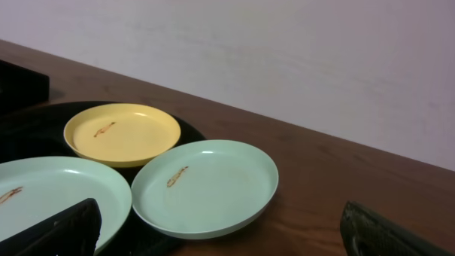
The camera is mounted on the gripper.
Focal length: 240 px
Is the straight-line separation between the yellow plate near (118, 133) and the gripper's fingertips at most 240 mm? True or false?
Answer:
False
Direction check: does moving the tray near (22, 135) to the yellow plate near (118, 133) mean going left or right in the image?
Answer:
Right
